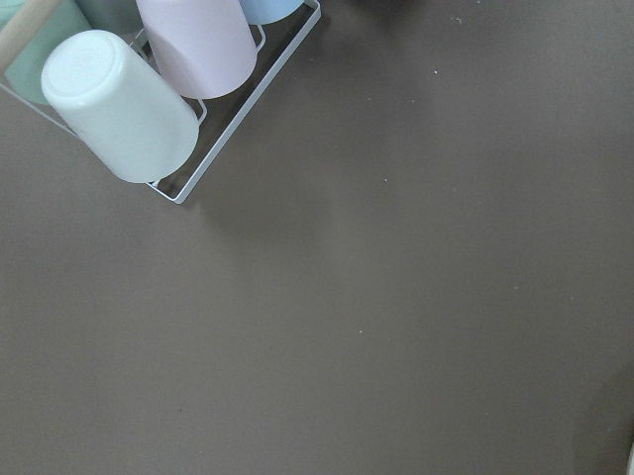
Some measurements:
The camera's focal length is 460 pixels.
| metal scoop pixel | can't see any metal scoop |
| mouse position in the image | not visible |
